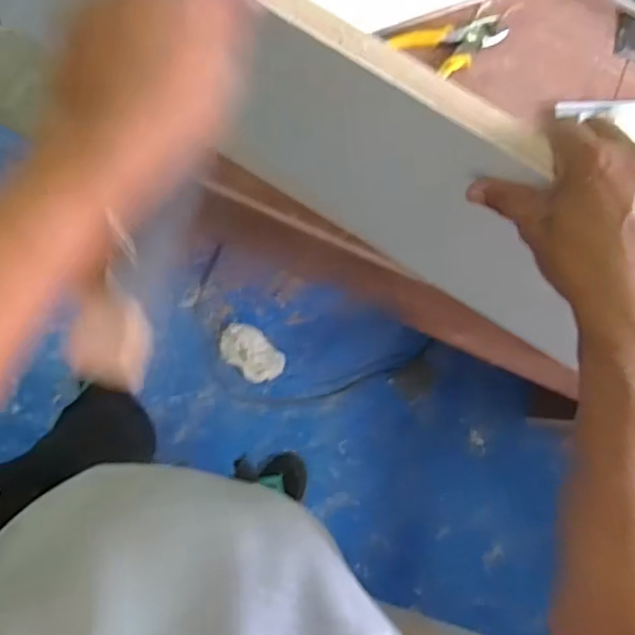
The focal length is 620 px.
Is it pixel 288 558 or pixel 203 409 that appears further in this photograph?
pixel 203 409

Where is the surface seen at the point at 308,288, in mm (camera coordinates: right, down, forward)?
(-23, -79, 1505)

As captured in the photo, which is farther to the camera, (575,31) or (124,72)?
(575,31)

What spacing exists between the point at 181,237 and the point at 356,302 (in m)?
0.45

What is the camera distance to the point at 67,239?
0.943 feet

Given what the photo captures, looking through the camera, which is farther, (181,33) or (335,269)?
(335,269)

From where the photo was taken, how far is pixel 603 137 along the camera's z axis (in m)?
0.35

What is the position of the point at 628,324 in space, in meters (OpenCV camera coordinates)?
(0.166, 0.002, 0.334)

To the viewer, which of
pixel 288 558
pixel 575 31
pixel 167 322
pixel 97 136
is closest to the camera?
pixel 97 136

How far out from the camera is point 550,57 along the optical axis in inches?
30.87

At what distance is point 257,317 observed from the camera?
4.911ft

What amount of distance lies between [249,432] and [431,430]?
1.405 ft

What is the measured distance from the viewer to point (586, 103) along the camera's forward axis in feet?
2.47

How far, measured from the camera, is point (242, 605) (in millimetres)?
288

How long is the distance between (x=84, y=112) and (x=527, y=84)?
661 mm

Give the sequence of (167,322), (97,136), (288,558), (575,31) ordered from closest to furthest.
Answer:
1. (97,136)
2. (288,558)
3. (575,31)
4. (167,322)

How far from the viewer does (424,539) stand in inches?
56.49

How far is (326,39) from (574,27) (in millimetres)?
568

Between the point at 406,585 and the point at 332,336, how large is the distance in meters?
0.57

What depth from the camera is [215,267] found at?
4.777 feet

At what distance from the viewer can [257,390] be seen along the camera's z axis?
4.867 ft

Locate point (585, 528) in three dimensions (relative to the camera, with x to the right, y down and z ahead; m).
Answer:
(0.155, 0.120, 0.374)

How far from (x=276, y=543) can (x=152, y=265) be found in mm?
1130
